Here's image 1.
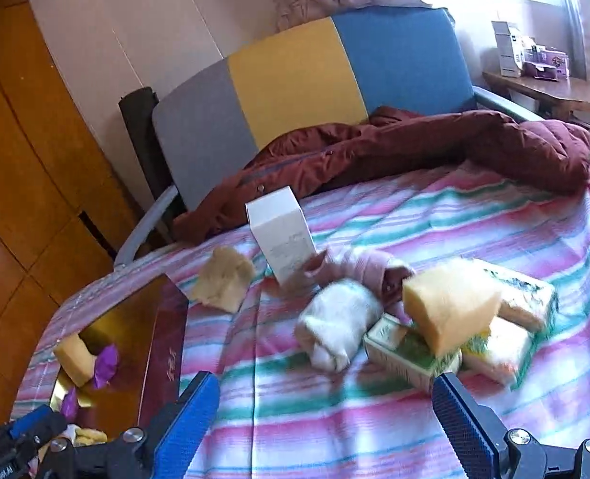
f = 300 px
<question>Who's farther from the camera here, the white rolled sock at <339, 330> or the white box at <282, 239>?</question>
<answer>the white box</answer>
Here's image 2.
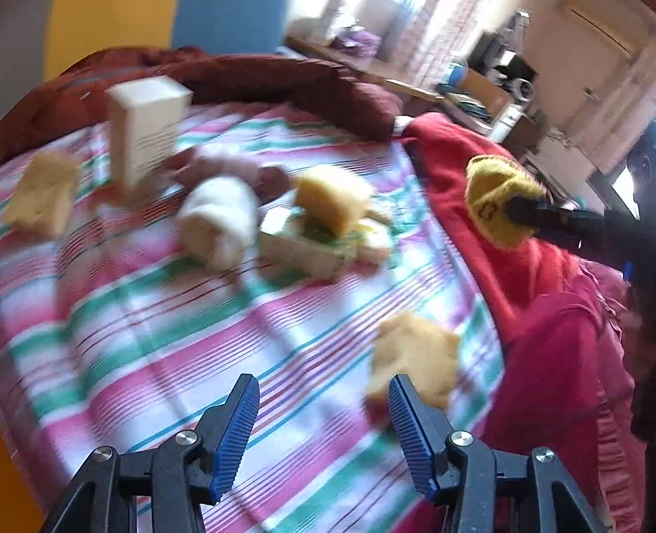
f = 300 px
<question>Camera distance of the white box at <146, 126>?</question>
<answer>0.172 metres</answer>
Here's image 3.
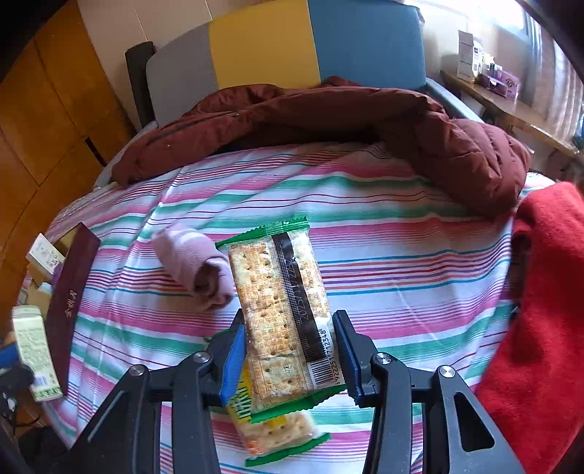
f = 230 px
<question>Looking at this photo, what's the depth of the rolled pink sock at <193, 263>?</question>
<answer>0.163 metres</answer>
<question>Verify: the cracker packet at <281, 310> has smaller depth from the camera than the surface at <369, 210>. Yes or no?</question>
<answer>yes</answer>
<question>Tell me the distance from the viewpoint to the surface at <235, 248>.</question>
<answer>0.121 metres</answer>
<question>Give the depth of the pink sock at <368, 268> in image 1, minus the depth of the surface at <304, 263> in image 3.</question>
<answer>0.129 metres</answer>
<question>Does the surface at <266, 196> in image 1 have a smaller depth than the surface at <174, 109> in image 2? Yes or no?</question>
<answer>no</answer>
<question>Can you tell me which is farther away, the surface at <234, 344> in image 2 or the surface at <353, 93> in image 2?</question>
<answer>the surface at <353, 93> in image 2</answer>
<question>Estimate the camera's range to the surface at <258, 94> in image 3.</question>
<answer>0.355 metres</answer>
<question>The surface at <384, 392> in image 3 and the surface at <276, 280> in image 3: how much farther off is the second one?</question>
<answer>0.055 metres</answer>
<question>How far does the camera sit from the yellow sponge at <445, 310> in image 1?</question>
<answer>0.168 metres</answer>
